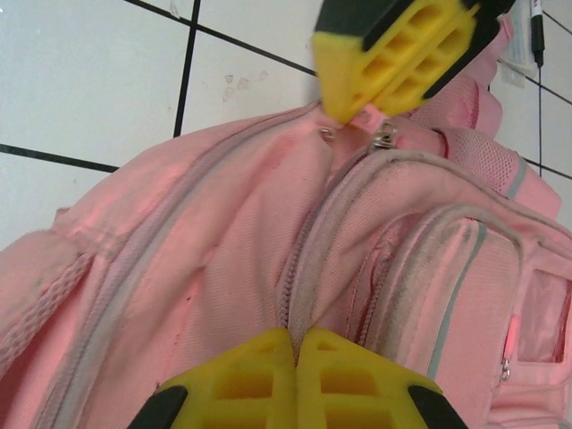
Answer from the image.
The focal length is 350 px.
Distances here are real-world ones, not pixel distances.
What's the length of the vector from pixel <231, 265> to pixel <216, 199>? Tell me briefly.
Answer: Roughly 23 mm in a straight line.
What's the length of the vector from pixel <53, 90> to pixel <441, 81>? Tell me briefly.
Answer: Roughly 191 mm in a straight line.
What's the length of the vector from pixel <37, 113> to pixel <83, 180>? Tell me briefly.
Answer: Roughly 38 mm in a straight line.
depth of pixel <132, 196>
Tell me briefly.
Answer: Depth: 128 mm.
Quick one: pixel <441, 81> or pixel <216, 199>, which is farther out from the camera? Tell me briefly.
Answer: Pixel <441, 81>, I'd say.
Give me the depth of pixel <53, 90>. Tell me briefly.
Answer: Looks like 180 mm.
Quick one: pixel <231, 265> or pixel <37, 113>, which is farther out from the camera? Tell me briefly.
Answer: Looks like pixel <37, 113>.
